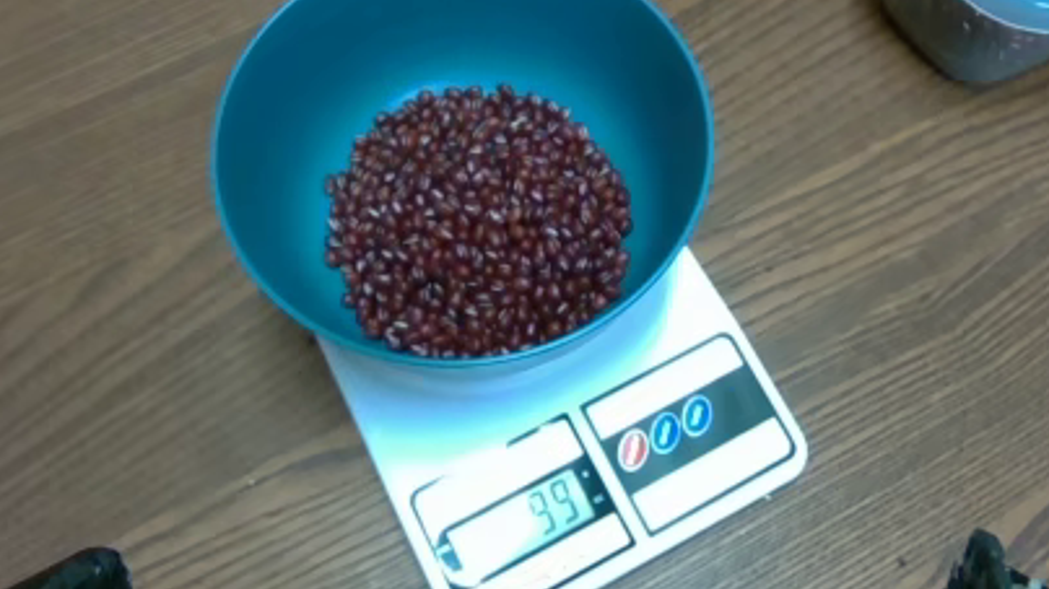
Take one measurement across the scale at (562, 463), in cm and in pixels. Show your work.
Physical size ≈ 15.1 cm
Opposite edges: (394, 502), (737, 330)
Size in the image = √((737 - 394)² + (502 - 330)²) = 384 px
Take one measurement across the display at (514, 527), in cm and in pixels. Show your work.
Physical size ≈ 5.1 cm
Opposite edges: (460, 557), (582, 492)
Size in the image = √((582 - 460)² + (557 - 492)²) = 138 px
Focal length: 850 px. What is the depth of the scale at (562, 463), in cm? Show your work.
Depth = focal length × physical size / size in the image = 850 × 15.1 / 384 = 33.4 cm
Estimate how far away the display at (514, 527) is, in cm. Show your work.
Depth = focal length × physical size / size in the image = 850 × 5.1 / 138 = 31.4 cm
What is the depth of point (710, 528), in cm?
33.4
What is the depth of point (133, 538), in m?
0.33
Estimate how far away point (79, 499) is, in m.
0.34
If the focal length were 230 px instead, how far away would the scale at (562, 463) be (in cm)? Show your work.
Depth = focal length × physical size / size in the image = 230 × 15.1 / 384 = 9.0 cm
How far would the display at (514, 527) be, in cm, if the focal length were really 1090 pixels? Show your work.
Depth = focal length × physical size / size in the image = 1090 × 5.1 / 138 = 40.3 cm
